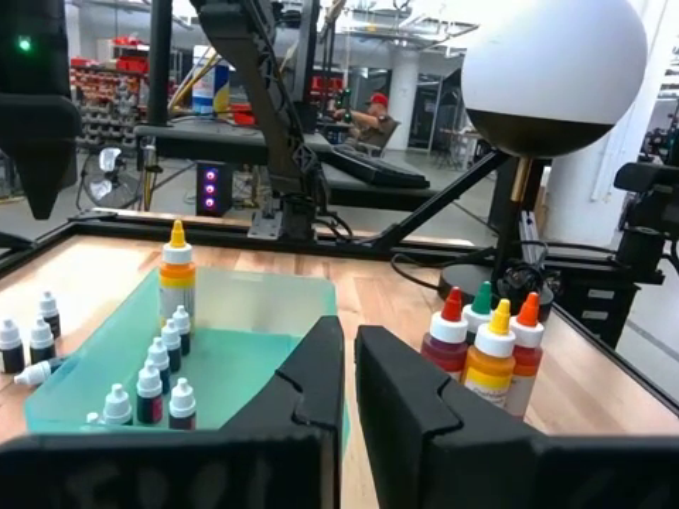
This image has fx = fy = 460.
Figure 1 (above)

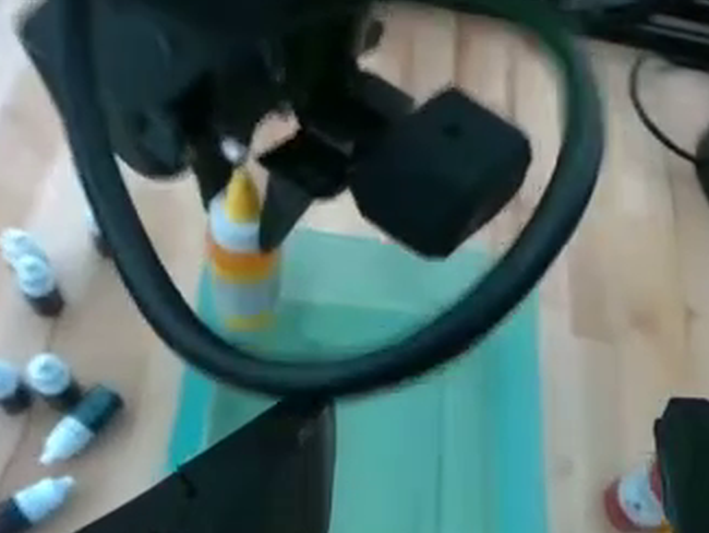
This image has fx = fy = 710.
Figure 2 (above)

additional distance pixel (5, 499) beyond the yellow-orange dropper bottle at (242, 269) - 0.056 m
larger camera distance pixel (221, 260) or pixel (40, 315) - Pixel (40, 315)
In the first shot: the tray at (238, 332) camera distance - 0.582 m
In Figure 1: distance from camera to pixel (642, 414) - 0.542 m
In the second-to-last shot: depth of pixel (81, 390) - 0.390 m
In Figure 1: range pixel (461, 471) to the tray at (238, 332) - 0.555 m
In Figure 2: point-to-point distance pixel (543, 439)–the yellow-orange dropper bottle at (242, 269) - 0.221 m
